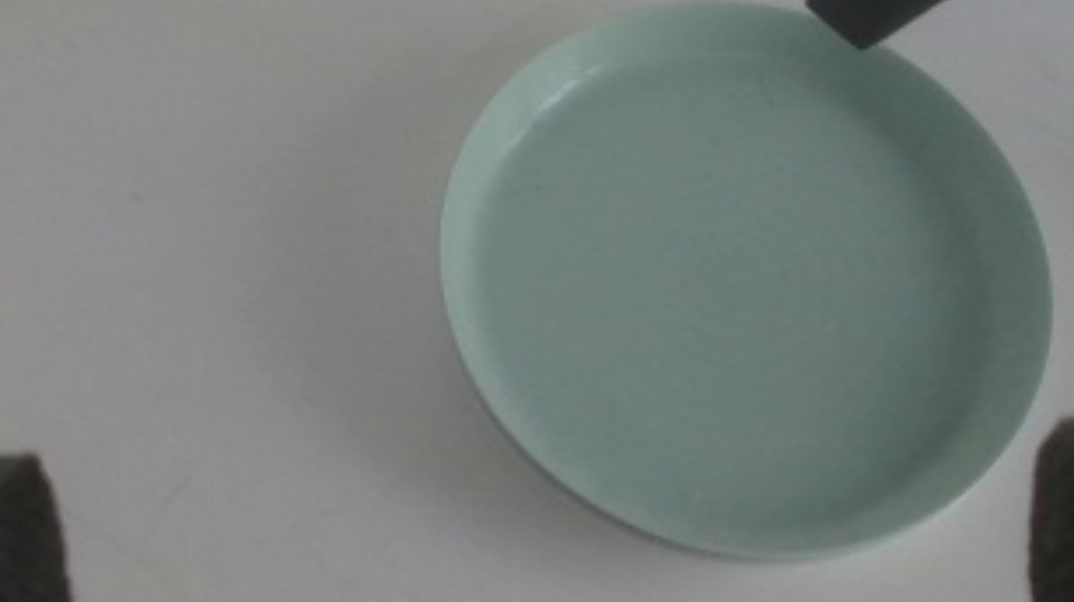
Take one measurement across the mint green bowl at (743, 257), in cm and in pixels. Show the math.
Actual size: about 18.7 cm
Opposite edges: (467, 141), (1020, 418)
Size in the image = sqrt((1020 - 467)^2 + (418 - 141)^2) = 618 px
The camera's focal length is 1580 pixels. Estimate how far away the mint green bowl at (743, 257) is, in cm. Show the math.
Depth = focal length * actual size / size in the image = 1580 * 18.7 / 618 = 47.8 cm
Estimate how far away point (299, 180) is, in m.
0.525
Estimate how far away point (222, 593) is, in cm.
45.1
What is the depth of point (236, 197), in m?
0.520
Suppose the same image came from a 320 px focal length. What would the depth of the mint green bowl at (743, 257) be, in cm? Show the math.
Depth = focal length * actual size / size in the image = 320 * 18.7 / 618 = 9.7 cm
